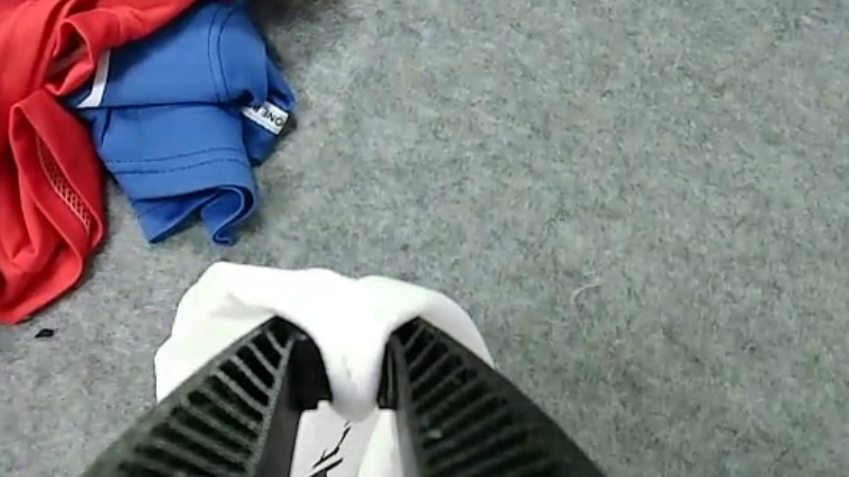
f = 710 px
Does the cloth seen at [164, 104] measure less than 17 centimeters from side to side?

yep

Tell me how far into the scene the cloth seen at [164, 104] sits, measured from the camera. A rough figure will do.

32 centimeters

